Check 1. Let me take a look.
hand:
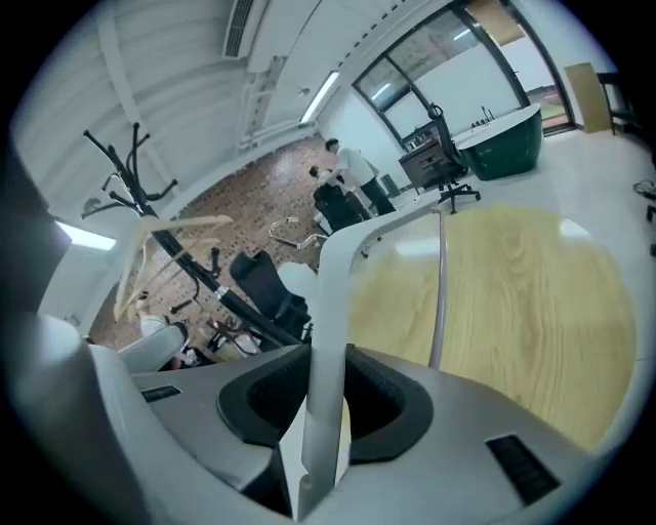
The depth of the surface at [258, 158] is 3.62 metres.
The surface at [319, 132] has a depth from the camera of 4.65 metres.
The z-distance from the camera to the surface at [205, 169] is 2.92 metres.
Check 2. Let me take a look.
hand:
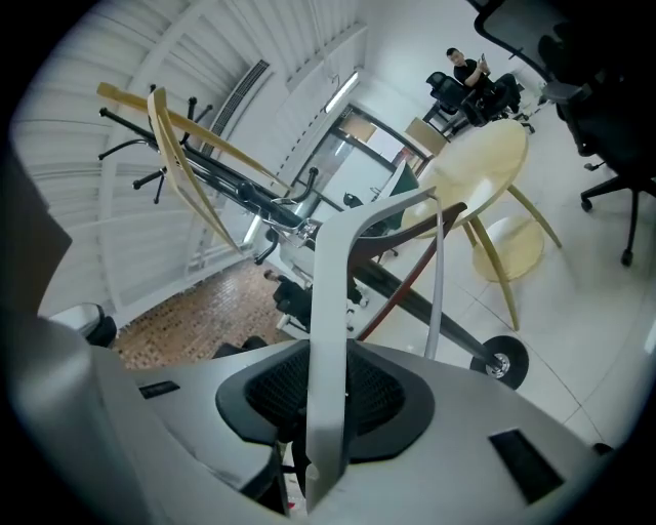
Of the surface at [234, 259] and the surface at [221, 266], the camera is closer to the surface at [221, 266].
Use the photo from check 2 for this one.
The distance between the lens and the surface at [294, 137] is 4.16 metres.
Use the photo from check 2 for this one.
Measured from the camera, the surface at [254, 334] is 3.22 metres away.
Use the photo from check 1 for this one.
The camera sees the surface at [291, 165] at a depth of 4.08 metres.
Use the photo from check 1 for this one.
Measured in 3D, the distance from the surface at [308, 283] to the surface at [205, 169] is 3.70 metres.
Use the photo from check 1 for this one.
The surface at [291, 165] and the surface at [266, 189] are 1.13 metres apart.
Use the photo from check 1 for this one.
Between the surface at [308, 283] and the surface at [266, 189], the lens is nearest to the surface at [308, 283].
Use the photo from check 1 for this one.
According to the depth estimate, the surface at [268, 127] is 3.07 metres from the camera.
